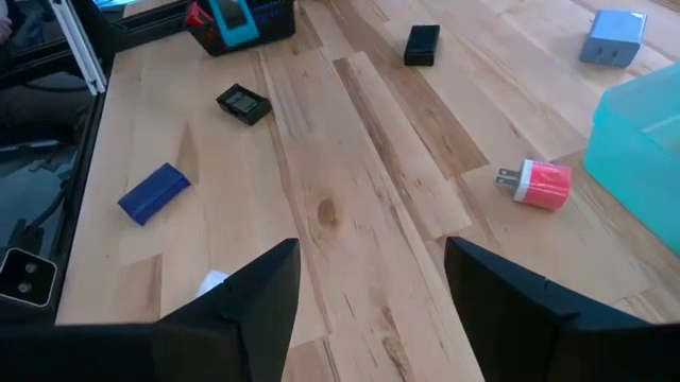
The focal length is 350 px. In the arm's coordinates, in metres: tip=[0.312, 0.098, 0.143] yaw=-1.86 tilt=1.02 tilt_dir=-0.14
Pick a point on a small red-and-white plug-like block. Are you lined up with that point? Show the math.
Small red-and-white plug-like block: at (542, 180)
Spot straight below the gripper: (417, 354)
Offset right in the picture ≈ 0.108 m
Offset up in the picture ≈ 0.111 m
Picture right, in the arm's axes = (cos(yaw), sin(yaw)) = (cos(-1.86), sin(-1.86)) = (-0.285, -0.958)
Picture up, in the arm's axes = (-sin(yaw), cos(yaw)) = (0.958, -0.285)
Move = offset right × picture right + offset up × picture up = 0.108 × (-0.285, -0.958) + 0.111 × (0.958, -0.285) = (0.076, -0.135) m
Goal = tip + move = (0.312, 0.098) + (0.076, -0.135) = (0.388, -0.037) m
Distance to move = √(0.076² + (-0.135)²) = 0.155 m
Lined up (within 0.02 m)? 0.155 ≥ 0.02, so no
